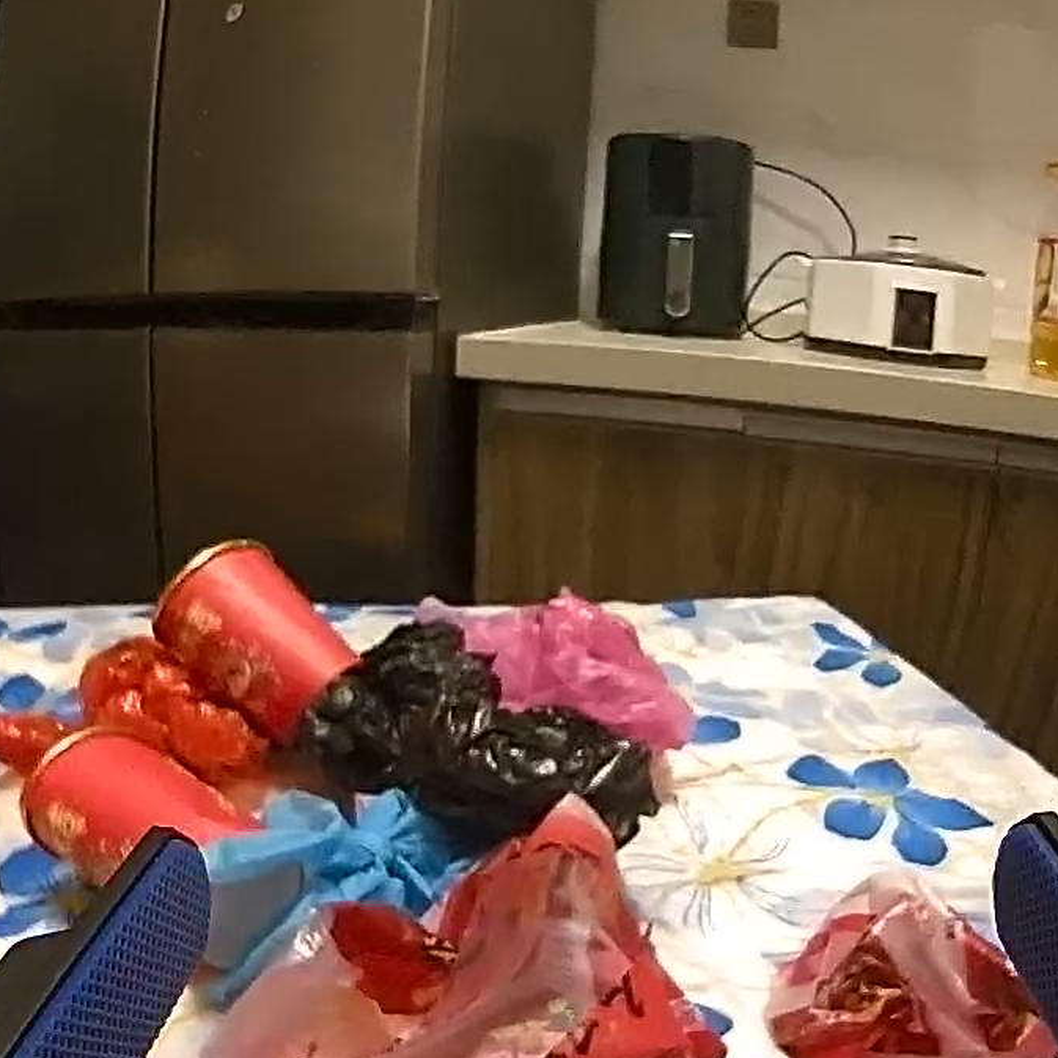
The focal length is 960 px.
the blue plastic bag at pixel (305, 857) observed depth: 10.9 in
